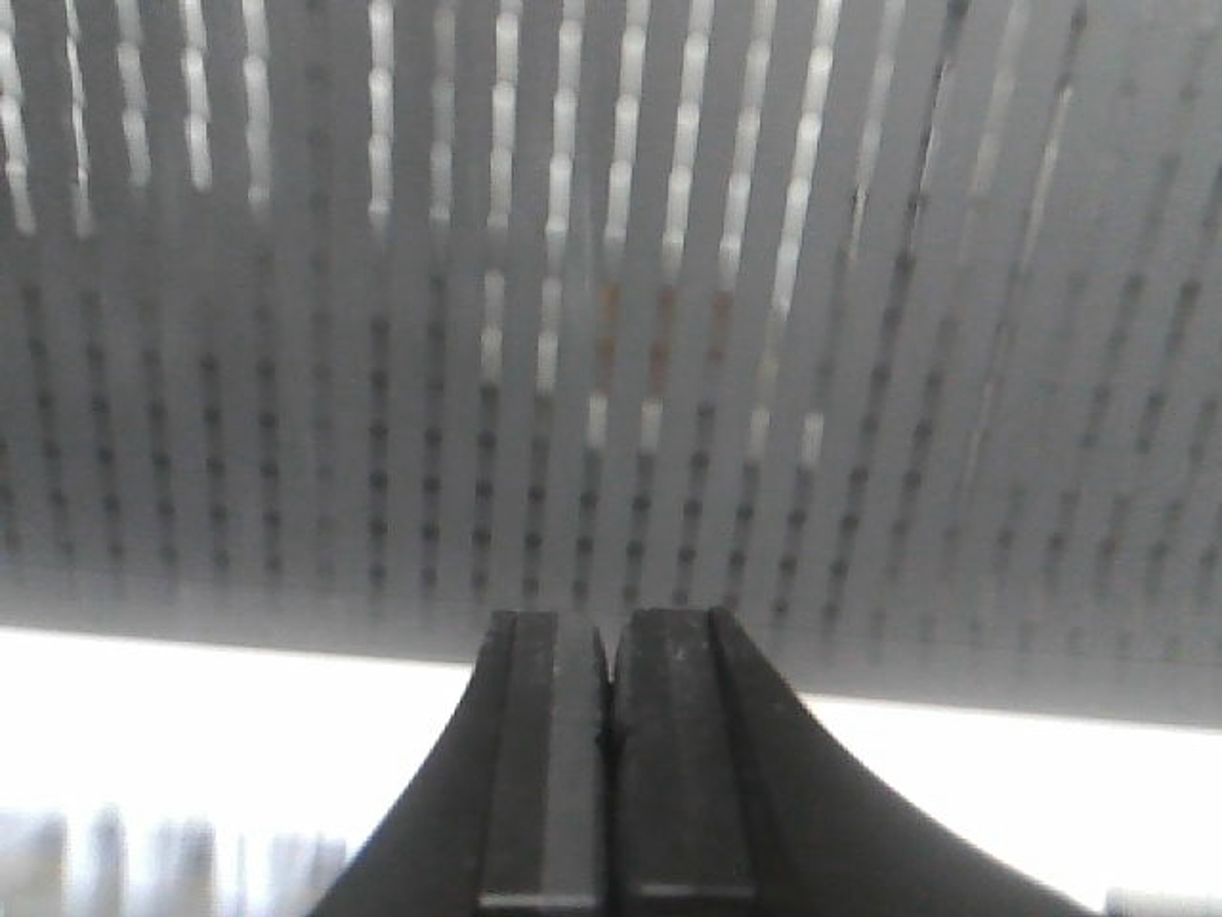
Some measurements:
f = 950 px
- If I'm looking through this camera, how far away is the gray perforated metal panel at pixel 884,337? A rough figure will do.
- About 27 cm
